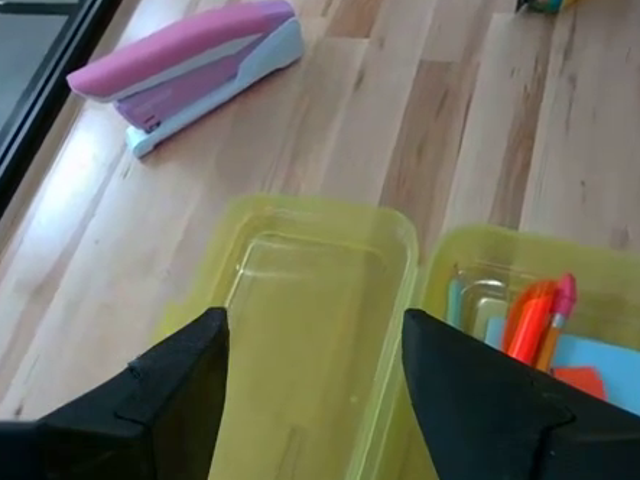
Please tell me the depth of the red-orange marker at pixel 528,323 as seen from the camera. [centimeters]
About 26.8 cm.

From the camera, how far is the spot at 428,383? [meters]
Around 0.092 m.

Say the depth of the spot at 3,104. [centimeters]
Around 193.4 cm.

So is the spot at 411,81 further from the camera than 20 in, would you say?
no

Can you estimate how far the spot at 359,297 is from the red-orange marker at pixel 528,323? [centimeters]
Around 9.8 cm, point to point.

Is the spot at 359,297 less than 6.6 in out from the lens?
no

